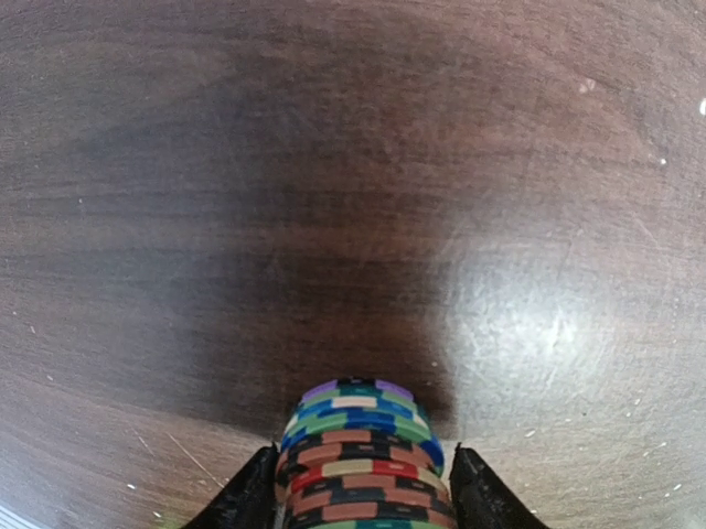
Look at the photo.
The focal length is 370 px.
What depth does the camera see the spot at (308, 309) at? No need to be exact.
84 mm, roughly.
i need the depth for the spot at (322, 35)
No need to be exact.
Roughly 60 mm from the viewpoint.
If you measured from the camera, would the spot at (372, 387) or the spot at (579, 483) be closer?
Pretty sure it's the spot at (372, 387).
